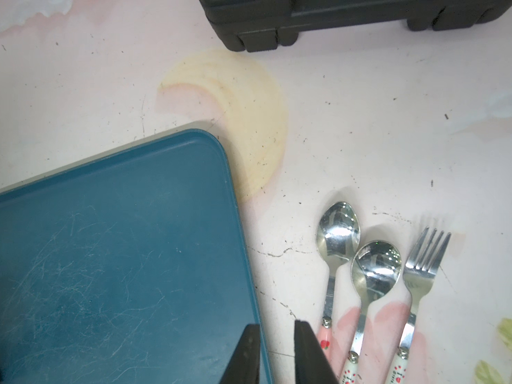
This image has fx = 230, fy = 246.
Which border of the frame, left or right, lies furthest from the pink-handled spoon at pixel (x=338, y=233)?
left
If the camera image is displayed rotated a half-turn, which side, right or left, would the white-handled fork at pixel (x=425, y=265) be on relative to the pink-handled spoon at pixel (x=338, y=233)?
left
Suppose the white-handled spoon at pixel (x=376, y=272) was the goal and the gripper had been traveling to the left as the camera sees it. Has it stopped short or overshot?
overshot
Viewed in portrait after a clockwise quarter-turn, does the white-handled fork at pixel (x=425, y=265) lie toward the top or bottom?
bottom
